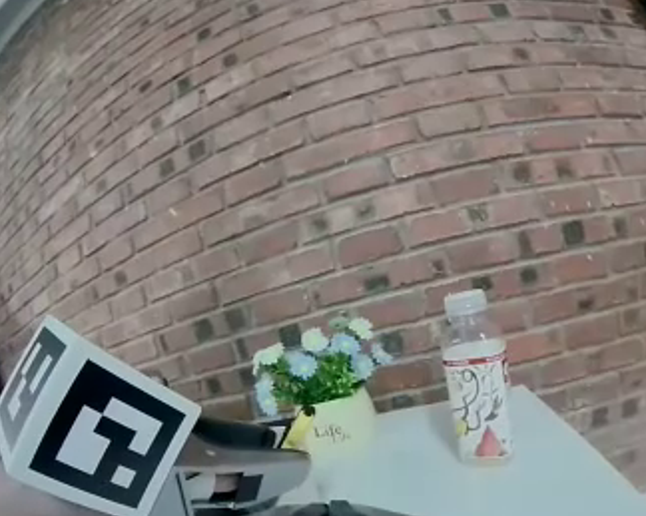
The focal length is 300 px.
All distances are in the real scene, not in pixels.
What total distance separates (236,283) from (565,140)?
652mm

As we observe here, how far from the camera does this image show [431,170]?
51.1 cm

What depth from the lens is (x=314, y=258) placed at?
0.54 metres

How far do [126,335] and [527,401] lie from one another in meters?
0.80

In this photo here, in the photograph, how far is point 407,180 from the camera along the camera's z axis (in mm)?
517

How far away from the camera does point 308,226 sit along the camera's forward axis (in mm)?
545

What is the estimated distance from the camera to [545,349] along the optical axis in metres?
0.44

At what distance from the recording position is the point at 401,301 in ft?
1.64

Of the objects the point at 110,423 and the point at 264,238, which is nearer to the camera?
the point at 110,423

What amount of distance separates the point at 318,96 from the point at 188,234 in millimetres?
355

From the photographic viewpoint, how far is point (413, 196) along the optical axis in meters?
0.51

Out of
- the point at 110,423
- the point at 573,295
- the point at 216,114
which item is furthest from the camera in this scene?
the point at 216,114

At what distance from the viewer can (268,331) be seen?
0.54 meters

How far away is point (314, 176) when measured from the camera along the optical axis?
0.55m

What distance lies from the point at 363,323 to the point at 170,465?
313 mm

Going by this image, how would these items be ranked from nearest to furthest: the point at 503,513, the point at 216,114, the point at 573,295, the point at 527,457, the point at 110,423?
the point at 110,423
the point at 503,513
the point at 527,457
the point at 573,295
the point at 216,114

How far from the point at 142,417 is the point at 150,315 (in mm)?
583

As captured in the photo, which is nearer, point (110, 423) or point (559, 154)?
point (110, 423)

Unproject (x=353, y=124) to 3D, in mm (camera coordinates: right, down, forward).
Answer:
(52, -237, 546)

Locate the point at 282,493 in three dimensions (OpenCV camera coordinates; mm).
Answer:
(-30, 157, 162)

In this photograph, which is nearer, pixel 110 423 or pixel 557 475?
pixel 110 423

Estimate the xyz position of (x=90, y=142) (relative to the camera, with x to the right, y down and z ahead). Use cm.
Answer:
(-57.6, -33.1, 69.1)

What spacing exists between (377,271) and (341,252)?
0.230ft
